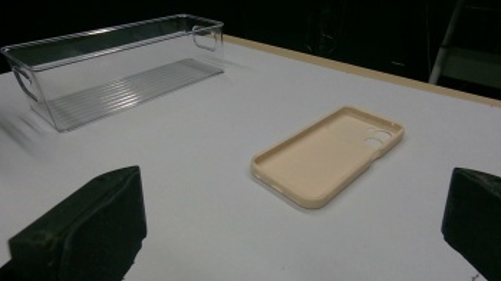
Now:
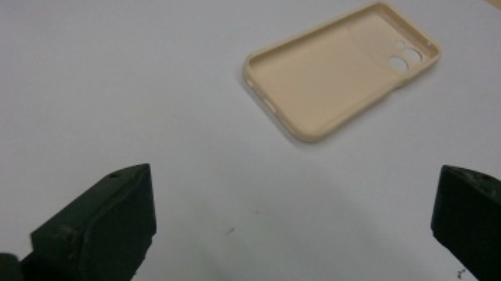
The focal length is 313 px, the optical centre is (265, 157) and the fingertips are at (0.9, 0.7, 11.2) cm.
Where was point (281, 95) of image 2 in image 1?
[285, 178]
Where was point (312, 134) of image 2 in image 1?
[316, 199]
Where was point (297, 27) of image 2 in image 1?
[287, 134]
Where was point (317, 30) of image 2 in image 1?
[303, 132]
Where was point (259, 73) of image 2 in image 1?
[264, 167]
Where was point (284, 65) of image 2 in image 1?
[283, 159]
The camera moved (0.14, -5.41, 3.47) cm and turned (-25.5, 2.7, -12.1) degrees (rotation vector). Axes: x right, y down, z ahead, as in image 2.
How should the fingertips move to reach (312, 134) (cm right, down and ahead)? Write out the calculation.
In image 1: (316, 199)
Lens distortion: small
Corrected for the turn = (316, 199) rotated by (25.5, -2.7, 12.1) degrees = (307, 66)
Disparity in y = 66 - 134 = -68 px
Pixels from centre = 66 - 157 = -91 px
Depth = (focal length * move down - pixels from centre * move ahead) / disparity = (313 * (-5.41) - (-91) * 3.47) / (-68) = (-1693.33 - (-315.77)) / (-68) = -1377.56 / (-68) = 20.3 cm
Right of the camera = (x - centre x) * depth / focal length = (312 - 265) * 20.3 / 313 = 3.0 cm
Down from the camera = (y - centre y) * depth / focal length = (134 - 157) * 20.3 / 313 = -1.5 cm
Offset = (right, down, depth) - fingertips = (3.0, -1.5, 20.3) - (0.9, 0.7, 11.2) = (2.1, -2.2, 9.1) cm
If I closed now, would that point be between the fingertips? no
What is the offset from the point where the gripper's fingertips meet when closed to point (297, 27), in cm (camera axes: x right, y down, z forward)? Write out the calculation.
In image 1: (287, 134)
Lens distortion: small
Corrected for the turn = (287, 134) rotated by (25.5, -2.7, 12.1) degrees = (295, -15)
Disparity in y = -15 - 27 = -42 px
Pixels from centre = -15 - 157 = -172 px
Depth = (focal length * move down - pixels from centre * move ahead) / disparity = (313 * (-5.41) - (-172) * 3.47) / (-42) = (-1693.33 - (-596.84)) / (-42) = -1096.49 / (-42) = 26.1 cm
Right of the camera = (x - centre x) * depth / focal length = (297 - 265) * 26.1 / 313 = 2.7 cm
Down from the camera = (y - centre y) * depth / focal length = (27 - 157) * 26.1 / 313 = -10.8 cm
Offset = (right, down, depth) - fingertips = (2.7, -10.8, 26.1) - (0.9, 0.7, 11.2) = (1.8, -11.5, 14.9) cm
If I closed now, would that point be between the fingertips? no
